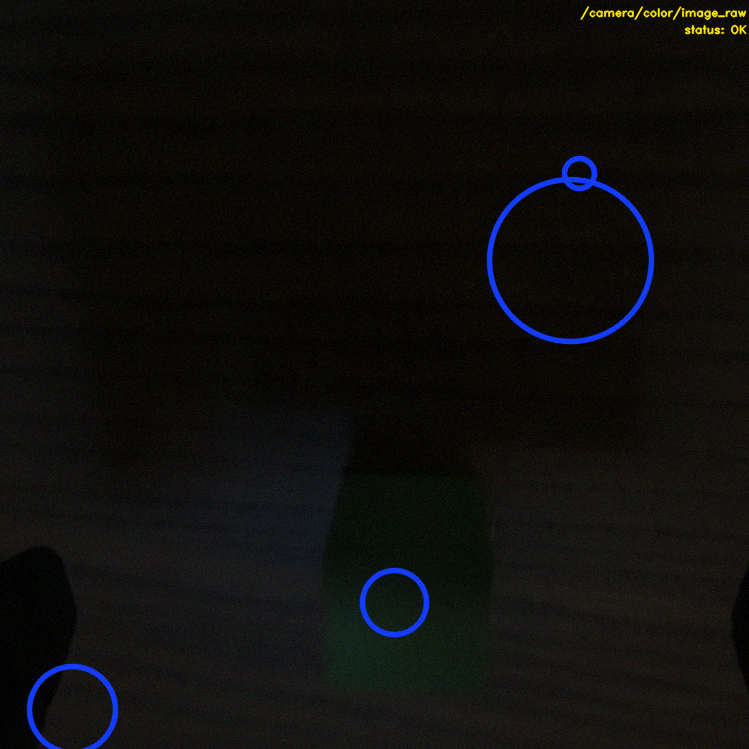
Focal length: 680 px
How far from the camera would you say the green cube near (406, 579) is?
11.8 centimetres.
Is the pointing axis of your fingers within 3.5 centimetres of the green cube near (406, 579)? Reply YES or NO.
YES.
